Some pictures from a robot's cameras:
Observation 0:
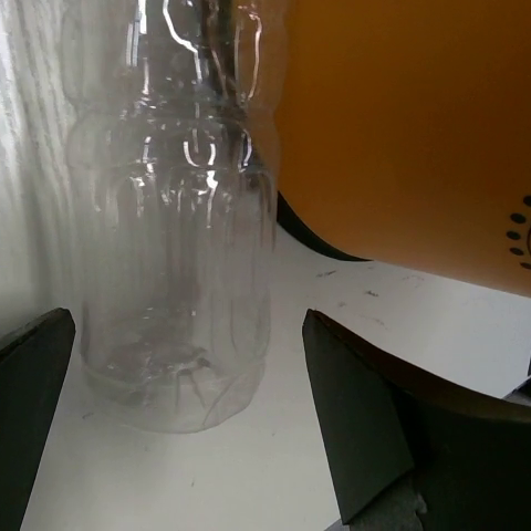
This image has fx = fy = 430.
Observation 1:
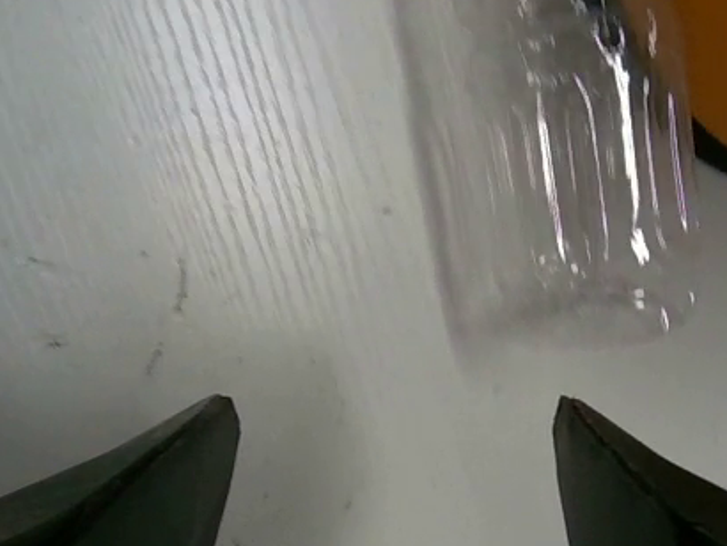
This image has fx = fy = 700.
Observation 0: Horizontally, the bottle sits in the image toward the left.
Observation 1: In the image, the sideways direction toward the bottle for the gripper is right.
